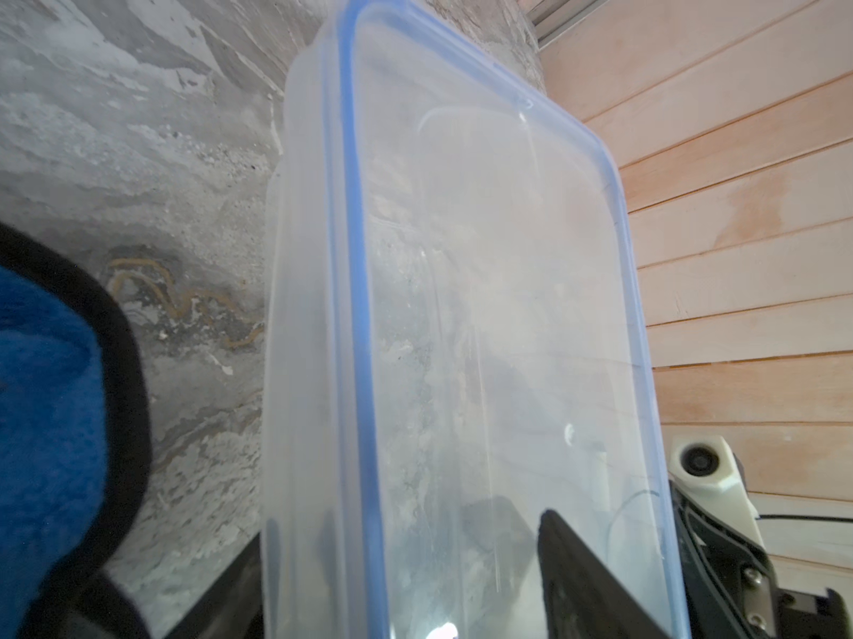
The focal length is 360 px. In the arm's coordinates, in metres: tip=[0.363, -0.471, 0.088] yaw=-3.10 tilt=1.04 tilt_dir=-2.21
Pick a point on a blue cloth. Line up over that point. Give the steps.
Blue cloth: pixel (7, 365)
Where the gripper would land: (287, 499)
Error right in the picture ~ -0.081 m
Error up in the picture ~ 0.035 m
Picture right, in the arm's axes = (cos(yaw), sin(yaw)) = (cos(-3.10), sin(-3.10)) = (-0.999, -0.042)
Picture up, in the arm's axes = (-sin(yaw), cos(yaw)) = (0.042, -0.999)
Move = error right * picture right + error up * picture up = -0.081 * (-0.999, -0.042) + 0.035 * (0.042, -0.999) = (0.082, -0.032) m
Target = tip + move = (0.363, -0.471) + (0.082, -0.032) = (0.445, -0.503) m
Distance to move = sqrt(0.082**2 + (-0.032)**2) = 0.088 m
Already lined up (within 0.02 m)? 0.088 >= 0.02, so no
